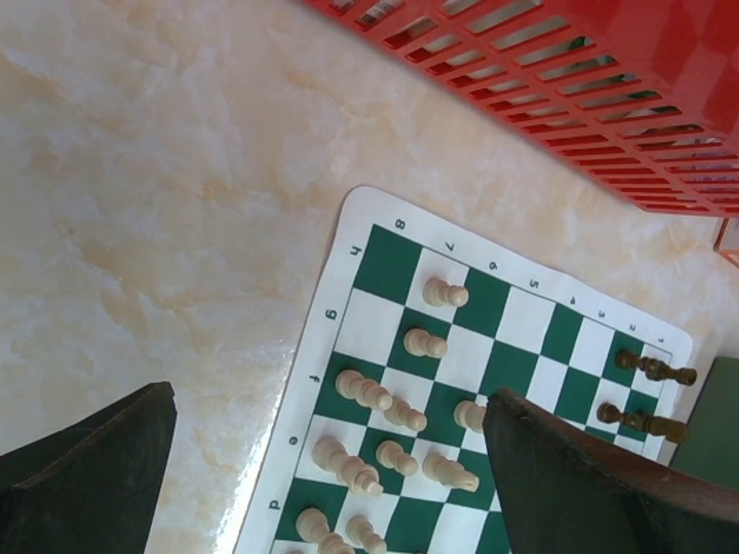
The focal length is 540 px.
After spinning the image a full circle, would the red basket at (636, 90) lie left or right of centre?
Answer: Right.
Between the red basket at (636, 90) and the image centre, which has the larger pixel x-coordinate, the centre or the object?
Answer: The object.
